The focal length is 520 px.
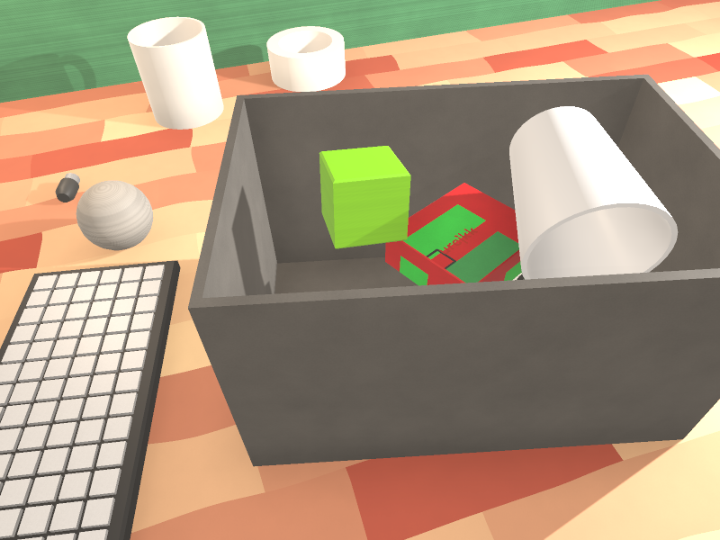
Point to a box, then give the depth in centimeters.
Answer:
(459, 241), 34.1 centimeters

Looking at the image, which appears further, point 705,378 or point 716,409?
point 716,409

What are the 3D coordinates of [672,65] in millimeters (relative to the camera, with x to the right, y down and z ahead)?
(454, -297, 757)

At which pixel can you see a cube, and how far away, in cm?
(364, 196), 31.2 cm

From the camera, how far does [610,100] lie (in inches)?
15.30

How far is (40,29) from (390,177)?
717mm

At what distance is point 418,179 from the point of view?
0.431 meters

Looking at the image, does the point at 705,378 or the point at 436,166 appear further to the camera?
the point at 436,166

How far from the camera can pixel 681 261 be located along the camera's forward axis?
346mm

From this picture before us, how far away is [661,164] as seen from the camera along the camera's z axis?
14.24 inches

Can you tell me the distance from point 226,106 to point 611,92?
49.9cm

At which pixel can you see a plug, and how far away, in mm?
[67,187], 561 mm

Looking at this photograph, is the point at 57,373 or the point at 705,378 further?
the point at 57,373

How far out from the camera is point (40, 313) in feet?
1.440

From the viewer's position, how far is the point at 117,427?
365 mm

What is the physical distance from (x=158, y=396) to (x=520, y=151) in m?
0.316

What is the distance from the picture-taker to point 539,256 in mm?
330

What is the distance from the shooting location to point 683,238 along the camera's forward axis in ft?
1.125

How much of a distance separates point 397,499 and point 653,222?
0.232 m

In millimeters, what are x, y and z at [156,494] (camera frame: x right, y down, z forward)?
(-136, 150, 348)
